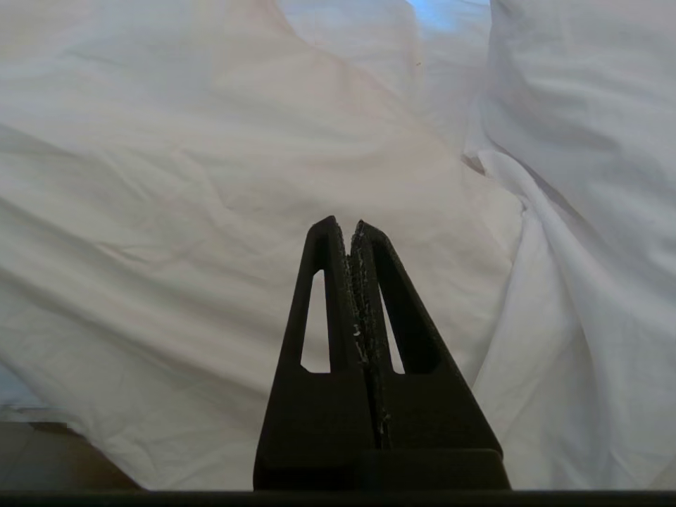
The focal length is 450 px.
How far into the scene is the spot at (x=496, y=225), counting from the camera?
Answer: About 28 cm.
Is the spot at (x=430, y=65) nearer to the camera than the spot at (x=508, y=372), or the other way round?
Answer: The spot at (x=508, y=372).
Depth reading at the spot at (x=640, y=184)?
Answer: About 26 cm.
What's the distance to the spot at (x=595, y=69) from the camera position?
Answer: About 29 cm.
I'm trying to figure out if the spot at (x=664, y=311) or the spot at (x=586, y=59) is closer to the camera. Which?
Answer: The spot at (x=664, y=311).
